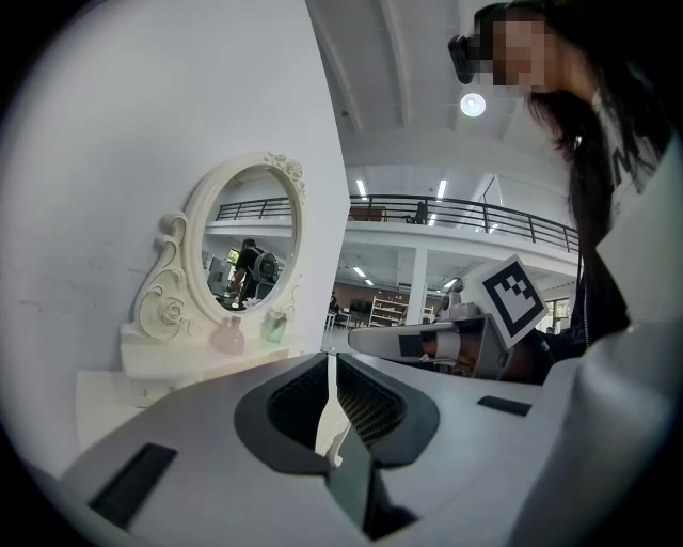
spatial distance the vase at (275, 328) to the pink container at (226, 337):
0.22 meters
pixel (417, 296) z distance from camera:
2.64 meters
the pink container at (226, 337) depth:
0.40 meters
the vase at (275, 328) z distance from camera:
0.60 meters
pixel (440, 234) z-depth:
2.81 meters
